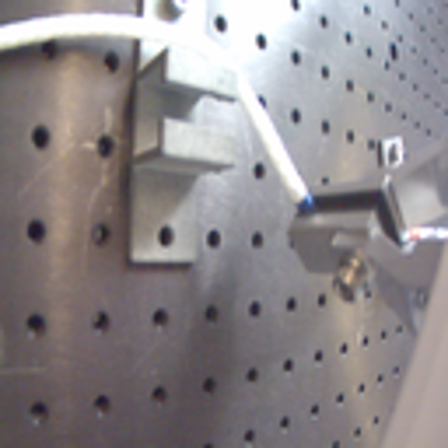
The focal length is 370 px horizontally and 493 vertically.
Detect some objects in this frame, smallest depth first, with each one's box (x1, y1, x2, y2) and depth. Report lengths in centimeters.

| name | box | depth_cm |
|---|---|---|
| white cable | [0, 14, 312, 203] | 11.1 |
| gray metal bracket | [130, 46, 238, 262] | 11.5 |

